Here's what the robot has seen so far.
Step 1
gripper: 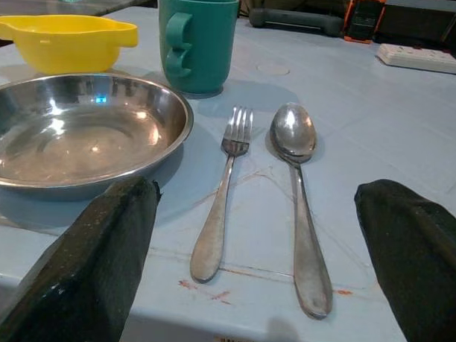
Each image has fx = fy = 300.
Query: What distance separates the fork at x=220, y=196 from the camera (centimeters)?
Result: It's 20.9 cm away.
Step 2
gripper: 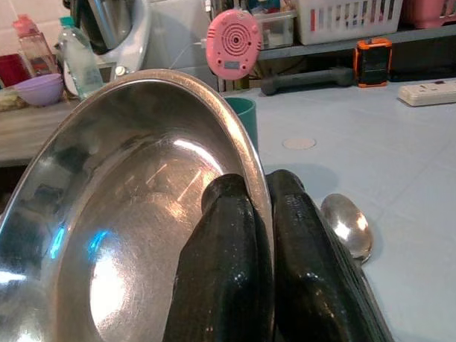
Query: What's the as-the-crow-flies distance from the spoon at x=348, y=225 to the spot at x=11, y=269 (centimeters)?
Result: 22.7 cm or so.
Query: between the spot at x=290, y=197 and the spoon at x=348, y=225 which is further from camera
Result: The spoon at x=348, y=225 is the farther one.
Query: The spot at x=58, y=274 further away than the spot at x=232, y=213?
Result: yes
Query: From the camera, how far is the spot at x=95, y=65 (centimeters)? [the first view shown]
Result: Roughly 30.9 cm from the viewpoint.
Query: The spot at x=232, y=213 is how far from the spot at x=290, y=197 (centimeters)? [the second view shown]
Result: I get 1.7 cm.
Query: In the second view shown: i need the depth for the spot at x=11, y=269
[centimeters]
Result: Approximately 15.6 cm.
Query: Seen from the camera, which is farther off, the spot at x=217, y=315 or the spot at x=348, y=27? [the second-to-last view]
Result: The spot at x=348, y=27 is the farther one.
